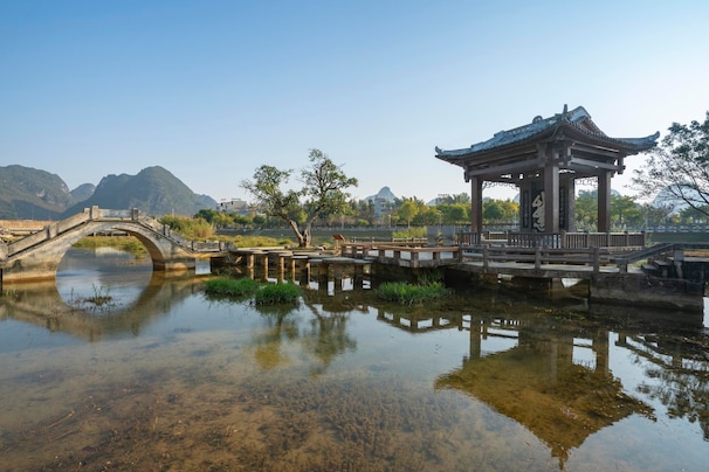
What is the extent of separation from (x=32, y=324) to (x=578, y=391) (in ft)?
44.1

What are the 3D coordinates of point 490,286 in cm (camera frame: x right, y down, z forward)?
(511, 191, 1367)

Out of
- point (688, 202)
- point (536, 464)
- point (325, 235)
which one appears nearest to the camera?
point (536, 464)

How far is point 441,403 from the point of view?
555 centimetres

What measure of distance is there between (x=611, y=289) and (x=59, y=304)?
18.1 meters

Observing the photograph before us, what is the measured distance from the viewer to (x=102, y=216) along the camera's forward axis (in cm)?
1870

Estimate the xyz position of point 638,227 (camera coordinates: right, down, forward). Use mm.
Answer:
(33779, -1031, 43325)

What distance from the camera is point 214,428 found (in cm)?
479

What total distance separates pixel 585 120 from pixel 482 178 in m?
4.61

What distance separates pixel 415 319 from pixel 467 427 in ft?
18.5

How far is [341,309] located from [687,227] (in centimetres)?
3985

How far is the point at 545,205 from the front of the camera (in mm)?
13489

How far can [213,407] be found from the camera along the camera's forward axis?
17.7 ft

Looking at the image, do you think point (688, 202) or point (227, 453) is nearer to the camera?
point (227, 453)

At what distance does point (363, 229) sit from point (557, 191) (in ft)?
136

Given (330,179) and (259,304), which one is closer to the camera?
(259,304)

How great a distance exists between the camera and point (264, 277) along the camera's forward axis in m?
18.8

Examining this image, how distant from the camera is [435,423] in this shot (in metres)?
4.95

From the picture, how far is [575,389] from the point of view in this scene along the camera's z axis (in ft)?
19.8

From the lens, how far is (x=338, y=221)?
246 feet

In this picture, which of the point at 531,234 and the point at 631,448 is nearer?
the point at 631,448

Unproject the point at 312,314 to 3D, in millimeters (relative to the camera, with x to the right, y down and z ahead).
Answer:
(-1292, 2461, 11363)

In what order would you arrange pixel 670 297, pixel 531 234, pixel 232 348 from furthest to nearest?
1. pixel 531 234
2. pixel 670 297
3. pixel 232 348
